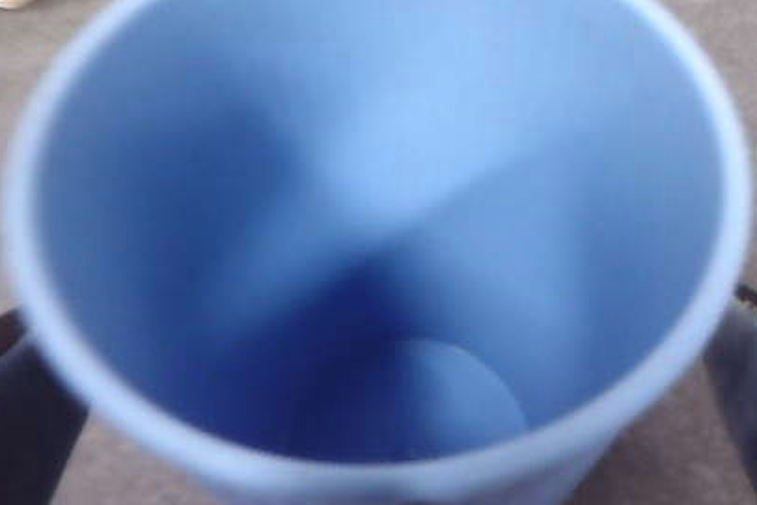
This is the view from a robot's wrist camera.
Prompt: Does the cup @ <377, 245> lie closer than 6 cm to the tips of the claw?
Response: yes

